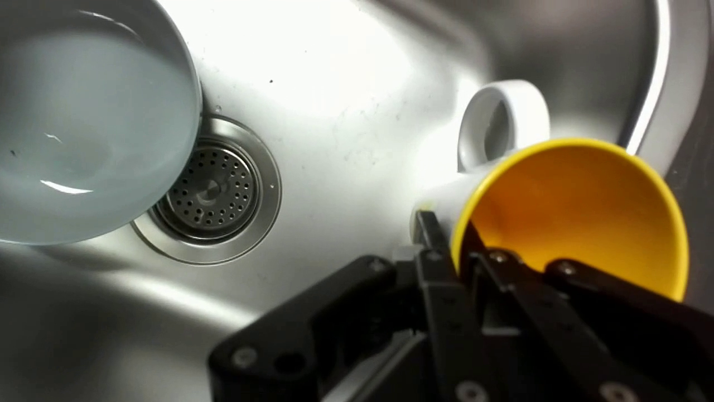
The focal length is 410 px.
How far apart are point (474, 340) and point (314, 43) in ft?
0.94

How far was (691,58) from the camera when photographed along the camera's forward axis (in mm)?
212

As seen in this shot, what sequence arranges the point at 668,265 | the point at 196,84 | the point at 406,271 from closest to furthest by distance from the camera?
the point at 406,271
the point at 668,265
the point at 196,84

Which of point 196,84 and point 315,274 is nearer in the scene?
point 196,84

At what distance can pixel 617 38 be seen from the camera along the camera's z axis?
238 mm

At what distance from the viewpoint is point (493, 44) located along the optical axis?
325 mm

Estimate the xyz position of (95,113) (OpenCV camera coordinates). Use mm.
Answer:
(-192, -64, 296)

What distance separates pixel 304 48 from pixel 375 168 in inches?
4.29

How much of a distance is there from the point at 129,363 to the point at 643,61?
0.39 meters

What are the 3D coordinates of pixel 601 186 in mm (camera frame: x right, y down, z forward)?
(95, -6, 162)

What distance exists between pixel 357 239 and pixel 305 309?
0.778 ft

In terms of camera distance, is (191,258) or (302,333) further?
(191,258)

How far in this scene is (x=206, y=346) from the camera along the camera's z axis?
1.037ft

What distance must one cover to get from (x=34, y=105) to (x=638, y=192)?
36.5 centimetres

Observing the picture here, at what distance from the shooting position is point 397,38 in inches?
12.92

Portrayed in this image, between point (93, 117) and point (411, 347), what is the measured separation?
0.996 feet

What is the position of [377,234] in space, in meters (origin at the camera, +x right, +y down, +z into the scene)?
(0.014, 0.027, 0.339)

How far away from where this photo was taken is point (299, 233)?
1.081 feet

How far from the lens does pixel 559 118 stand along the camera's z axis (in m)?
0.29

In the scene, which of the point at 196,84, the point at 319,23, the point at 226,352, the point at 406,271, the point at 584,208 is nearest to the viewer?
the point at 226,352

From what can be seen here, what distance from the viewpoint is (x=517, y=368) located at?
8.5cm

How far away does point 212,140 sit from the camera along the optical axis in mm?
314

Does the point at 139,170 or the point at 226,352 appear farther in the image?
the point at 139,170
